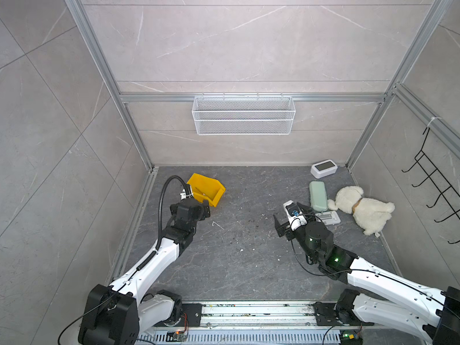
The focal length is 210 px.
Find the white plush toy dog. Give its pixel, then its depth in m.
(371, 215), 0.919 m
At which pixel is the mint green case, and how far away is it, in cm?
(318, 194), 106.2 cm
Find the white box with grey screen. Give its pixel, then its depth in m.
(322, 168), 1.145 m
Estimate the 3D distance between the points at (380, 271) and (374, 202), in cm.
51.6
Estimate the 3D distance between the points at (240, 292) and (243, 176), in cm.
60.3
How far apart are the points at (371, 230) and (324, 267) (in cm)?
49.5
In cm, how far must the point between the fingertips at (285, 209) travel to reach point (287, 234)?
11.0
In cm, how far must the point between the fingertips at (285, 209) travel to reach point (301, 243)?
15.0
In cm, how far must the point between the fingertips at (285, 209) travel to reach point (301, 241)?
15.1
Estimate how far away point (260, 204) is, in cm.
106.3
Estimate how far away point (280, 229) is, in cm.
69.4
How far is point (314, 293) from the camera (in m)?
0.80
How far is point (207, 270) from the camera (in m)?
0.86
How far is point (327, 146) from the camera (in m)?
1.18
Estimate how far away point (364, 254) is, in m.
0.90
